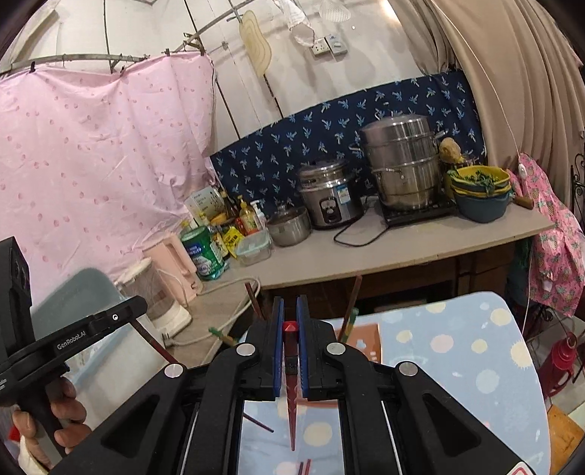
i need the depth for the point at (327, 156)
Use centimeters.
Seen from the camera, the point at (327, 156) lies at a depth of 109.3 cm.
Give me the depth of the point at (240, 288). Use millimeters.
The point at (240, 288) has a depth from the camera of 725 mm.
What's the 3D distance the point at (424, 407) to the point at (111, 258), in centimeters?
The point at (424, 407) and the point at (111, 258) sit about 87.7 cm from each other.
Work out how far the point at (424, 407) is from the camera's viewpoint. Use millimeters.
The depth of the point at (424, 407) is 42 mm.
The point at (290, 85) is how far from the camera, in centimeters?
In this image, the depth of the point at (290, 85) is roughly 106.1 cm.
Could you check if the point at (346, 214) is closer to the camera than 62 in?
yes
